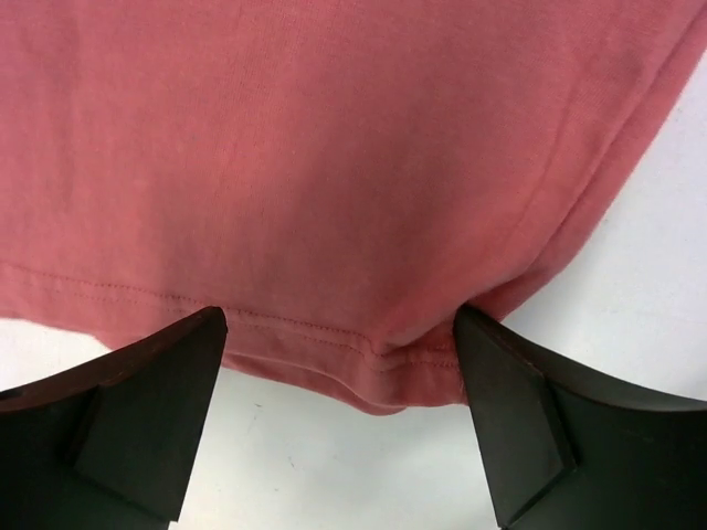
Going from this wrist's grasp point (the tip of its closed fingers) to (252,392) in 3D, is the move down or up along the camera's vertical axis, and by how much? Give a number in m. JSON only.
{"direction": "down", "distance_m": 0.036}

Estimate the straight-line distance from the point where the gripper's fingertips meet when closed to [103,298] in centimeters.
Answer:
9.0

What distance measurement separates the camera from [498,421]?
4.23 inches

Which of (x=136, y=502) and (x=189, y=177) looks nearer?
(x=136, y=502)

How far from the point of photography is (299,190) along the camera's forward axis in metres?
0.127

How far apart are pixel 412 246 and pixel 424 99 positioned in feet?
0.136

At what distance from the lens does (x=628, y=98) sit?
98mm

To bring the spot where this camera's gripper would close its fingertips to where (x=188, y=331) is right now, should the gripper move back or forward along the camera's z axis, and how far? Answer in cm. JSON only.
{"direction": "back", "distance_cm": 2.9}

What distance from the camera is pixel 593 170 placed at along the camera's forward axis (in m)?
0.106

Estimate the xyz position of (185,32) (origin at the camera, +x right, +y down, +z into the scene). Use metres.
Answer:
(-0.045, -0.062, 0.112)

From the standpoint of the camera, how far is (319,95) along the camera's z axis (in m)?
0.113

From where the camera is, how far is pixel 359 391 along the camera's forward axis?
0.153 m

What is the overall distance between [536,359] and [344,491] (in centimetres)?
16.8

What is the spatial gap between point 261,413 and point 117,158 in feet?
0.394

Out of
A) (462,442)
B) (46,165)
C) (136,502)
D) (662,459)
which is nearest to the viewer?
(662,459)

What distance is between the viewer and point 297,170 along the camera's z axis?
0.407 ft

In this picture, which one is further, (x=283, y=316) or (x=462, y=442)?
(x=462, y=442)

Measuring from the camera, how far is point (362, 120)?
0.115 m

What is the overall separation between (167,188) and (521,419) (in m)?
0.120

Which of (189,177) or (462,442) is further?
(462,442)

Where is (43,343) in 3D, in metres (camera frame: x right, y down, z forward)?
(-0.137, 0.032, 0.186)

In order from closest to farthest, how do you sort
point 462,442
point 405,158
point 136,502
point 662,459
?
point 662,459, point 136,502, point 405,158, point 462,442

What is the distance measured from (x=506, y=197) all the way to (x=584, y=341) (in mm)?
67

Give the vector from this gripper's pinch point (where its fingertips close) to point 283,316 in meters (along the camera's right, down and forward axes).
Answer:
(-0.020, -0.001, 0.001)

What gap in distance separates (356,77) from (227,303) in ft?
0.285

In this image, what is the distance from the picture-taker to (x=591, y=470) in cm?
6.5

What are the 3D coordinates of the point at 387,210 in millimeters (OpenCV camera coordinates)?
(9, -18, 126)
